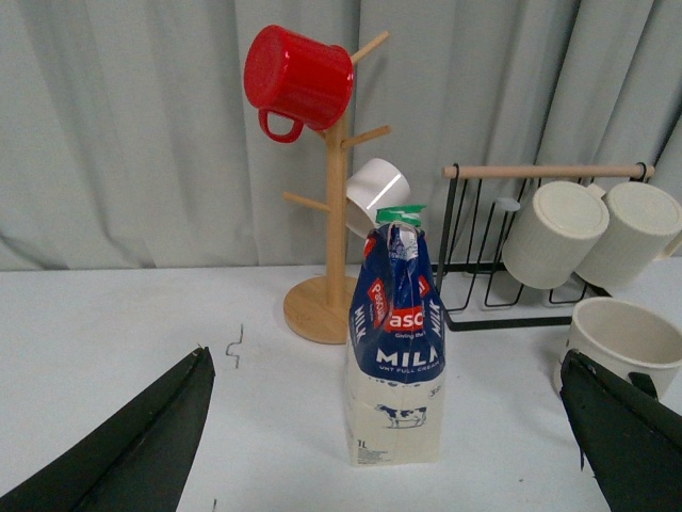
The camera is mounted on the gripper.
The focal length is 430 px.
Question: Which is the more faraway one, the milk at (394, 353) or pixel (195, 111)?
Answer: Pixel (195, 111).

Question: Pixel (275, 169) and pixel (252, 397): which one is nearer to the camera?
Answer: Pixel (252, 397).

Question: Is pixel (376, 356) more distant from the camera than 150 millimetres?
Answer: Yes.

